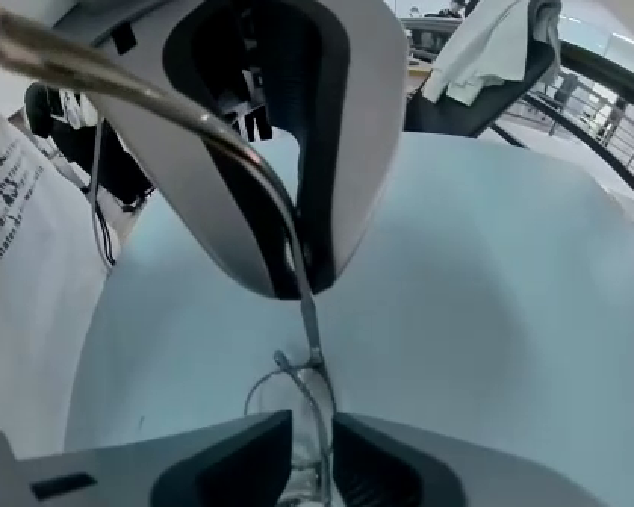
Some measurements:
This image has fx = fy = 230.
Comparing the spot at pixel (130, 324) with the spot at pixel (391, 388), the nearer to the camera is the spot at pixel (391, 388).
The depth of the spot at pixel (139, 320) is 16.5 cm.
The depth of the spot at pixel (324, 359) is 13.4 cm.
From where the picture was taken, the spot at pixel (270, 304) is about 16.4 cm away.
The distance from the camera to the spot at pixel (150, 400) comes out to 12.1 cm.
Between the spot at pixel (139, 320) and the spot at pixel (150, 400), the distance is 7.4 cm.
